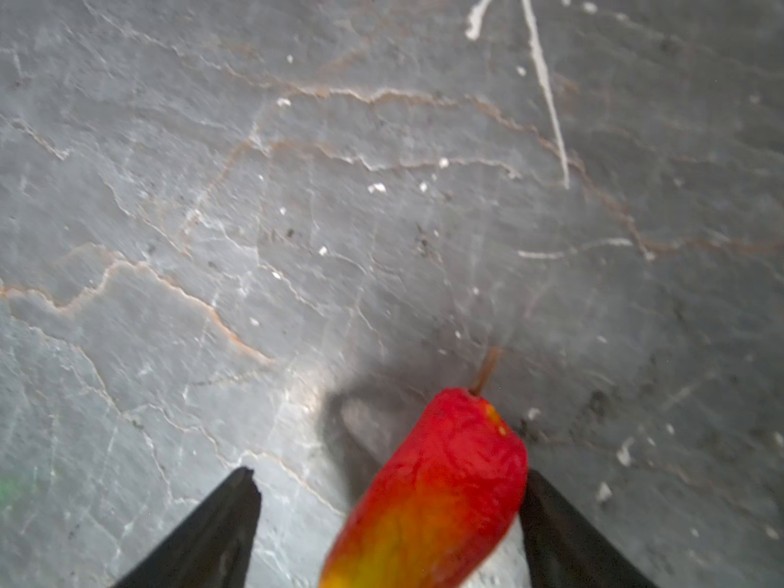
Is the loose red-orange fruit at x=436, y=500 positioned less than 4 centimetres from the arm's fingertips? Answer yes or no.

yes

